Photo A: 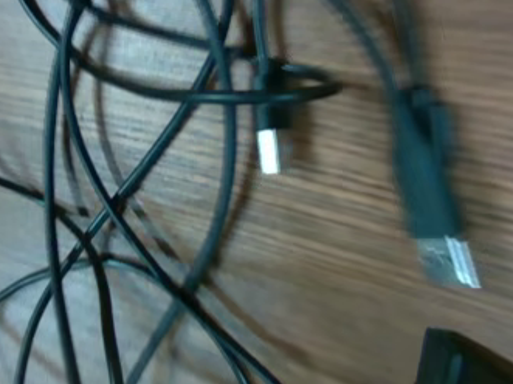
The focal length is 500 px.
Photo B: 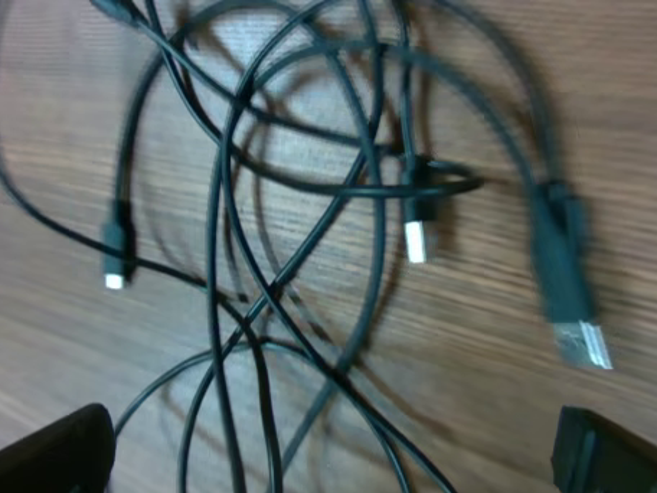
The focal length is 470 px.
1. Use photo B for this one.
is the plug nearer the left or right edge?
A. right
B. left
A
